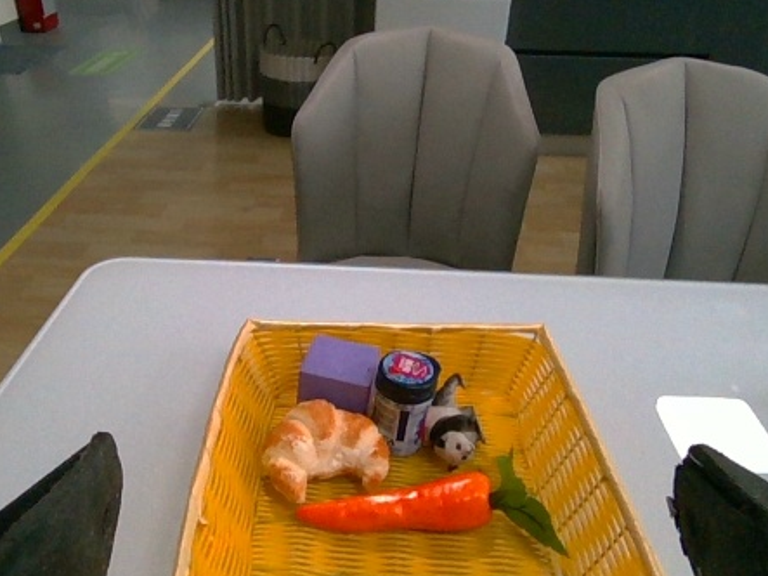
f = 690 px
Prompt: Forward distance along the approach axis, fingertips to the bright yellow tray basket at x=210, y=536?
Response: 23 cm

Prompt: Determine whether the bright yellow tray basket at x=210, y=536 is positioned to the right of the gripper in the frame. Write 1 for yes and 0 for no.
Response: 0

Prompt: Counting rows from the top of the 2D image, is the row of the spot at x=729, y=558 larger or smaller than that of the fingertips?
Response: larger

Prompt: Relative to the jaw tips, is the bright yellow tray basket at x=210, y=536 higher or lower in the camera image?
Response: lower

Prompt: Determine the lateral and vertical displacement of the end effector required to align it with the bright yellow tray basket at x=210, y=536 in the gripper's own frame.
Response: 8 cm left / 27 cm down

